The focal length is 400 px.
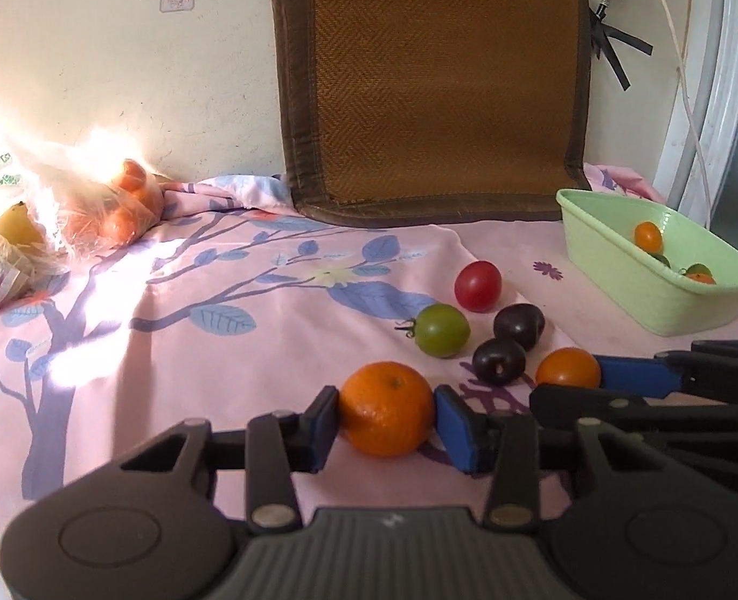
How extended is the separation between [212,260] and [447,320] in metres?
0.176

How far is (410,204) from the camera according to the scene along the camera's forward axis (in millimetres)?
370

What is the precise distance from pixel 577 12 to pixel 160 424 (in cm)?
56.4

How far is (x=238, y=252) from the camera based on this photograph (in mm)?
287

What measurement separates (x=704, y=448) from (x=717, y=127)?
673 mm

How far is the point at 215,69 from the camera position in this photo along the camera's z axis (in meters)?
0.316

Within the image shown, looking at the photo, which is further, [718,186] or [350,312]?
[718,186]

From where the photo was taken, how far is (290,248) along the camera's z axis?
11.71 inches

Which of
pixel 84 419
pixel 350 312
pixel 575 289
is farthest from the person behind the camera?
pixel 575 289

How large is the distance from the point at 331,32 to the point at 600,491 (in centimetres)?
39.6

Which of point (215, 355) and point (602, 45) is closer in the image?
point (215, 355)

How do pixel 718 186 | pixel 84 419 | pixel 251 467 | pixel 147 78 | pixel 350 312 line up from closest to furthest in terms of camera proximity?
1. pixel 251 467
2. pixel 84 419
3. pixel 350 312
4. pixel 147 78
5. pixel 718 186

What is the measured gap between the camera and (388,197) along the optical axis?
1.309 ft

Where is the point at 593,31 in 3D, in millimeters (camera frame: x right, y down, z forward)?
(289, -356, 379)

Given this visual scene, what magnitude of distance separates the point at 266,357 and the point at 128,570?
0.496 ft

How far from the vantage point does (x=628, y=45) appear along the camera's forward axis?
0.409 metres

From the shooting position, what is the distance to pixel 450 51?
1.162 feet

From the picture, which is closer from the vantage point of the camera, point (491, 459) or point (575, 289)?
point (491, 459)

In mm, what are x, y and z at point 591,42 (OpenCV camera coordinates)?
(283, -337, 383)

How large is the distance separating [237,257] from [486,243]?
0.198 metres

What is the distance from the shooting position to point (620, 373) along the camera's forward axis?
15.8 centimetres

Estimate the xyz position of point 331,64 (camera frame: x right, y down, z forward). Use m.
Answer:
(-0.039, -0.225, 0.337)

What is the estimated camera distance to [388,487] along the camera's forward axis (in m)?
0.138
